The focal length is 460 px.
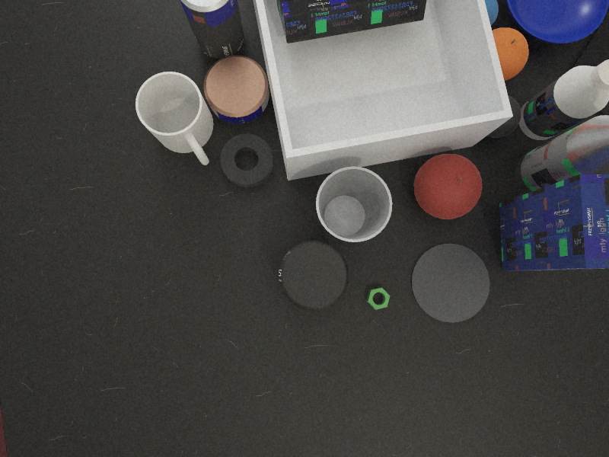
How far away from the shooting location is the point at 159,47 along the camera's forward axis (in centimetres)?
64.8

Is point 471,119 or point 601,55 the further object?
point 601,55

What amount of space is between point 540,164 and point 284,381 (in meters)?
0.42

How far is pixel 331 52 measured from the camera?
2.131 ft

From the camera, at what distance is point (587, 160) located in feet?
1.62

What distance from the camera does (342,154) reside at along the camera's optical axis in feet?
1.80

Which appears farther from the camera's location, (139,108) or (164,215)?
(164,215)

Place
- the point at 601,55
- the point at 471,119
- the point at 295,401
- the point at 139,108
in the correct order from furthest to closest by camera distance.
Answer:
the point at 601,55 > the point at 295,401 > the point at 139,108 > the point at 471,119

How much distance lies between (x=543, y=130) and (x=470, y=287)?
22.8 cm

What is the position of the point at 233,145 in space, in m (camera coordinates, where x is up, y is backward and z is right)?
(0.110, -0.616, -0.094)

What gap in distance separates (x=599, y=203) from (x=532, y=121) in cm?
20.2

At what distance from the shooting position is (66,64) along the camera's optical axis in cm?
64.2

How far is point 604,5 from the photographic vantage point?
2.084 feet

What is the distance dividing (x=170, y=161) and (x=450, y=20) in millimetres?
420

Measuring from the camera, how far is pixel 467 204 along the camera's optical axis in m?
0.57

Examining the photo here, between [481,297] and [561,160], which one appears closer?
[561,160]

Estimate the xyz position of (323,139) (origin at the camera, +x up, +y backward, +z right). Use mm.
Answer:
(121, -636, 27)

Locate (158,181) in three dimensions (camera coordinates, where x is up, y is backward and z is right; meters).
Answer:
(0.063, -0.628, -0.197)

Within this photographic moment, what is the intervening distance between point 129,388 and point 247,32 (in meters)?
0.51

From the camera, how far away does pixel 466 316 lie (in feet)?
2.02

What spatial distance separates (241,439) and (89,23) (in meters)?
0.60

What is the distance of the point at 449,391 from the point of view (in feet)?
1.99

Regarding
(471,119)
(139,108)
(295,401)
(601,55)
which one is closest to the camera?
(471,119)
